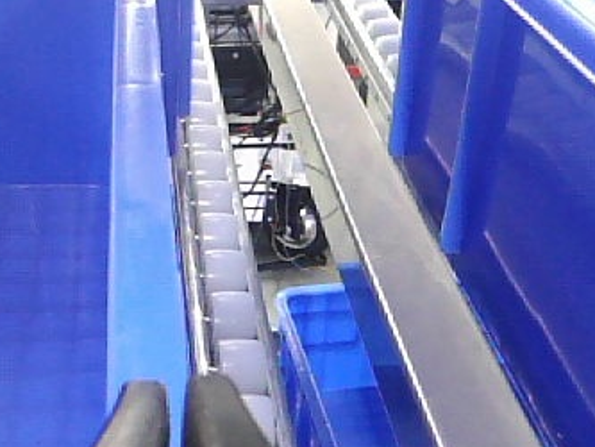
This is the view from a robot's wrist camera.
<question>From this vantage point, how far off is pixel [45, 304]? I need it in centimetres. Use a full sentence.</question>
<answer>The z-distance from the camera to pixel [45, 304] is 41.6 cm.</answer>
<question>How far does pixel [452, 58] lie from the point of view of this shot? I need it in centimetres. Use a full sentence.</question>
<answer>The estimated depth of pixel [452, 58] from the camera is 47.3 cm.</answer>
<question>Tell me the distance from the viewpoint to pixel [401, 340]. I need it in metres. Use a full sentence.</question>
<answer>From the lens, pixel [401, 340] is about 0.356 m away.</answer>
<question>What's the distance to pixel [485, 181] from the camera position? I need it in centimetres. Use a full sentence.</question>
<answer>Pixel [485, 181] sits 44.4 cm from the camera.</answer>
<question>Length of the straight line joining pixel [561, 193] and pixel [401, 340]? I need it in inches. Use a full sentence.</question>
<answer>Taking depth into account, pixel [561, 193] and pixel [401, 340] are 3.4 in apart.</answer>
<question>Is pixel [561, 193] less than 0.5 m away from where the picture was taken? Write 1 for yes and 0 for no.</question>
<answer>1</answer>
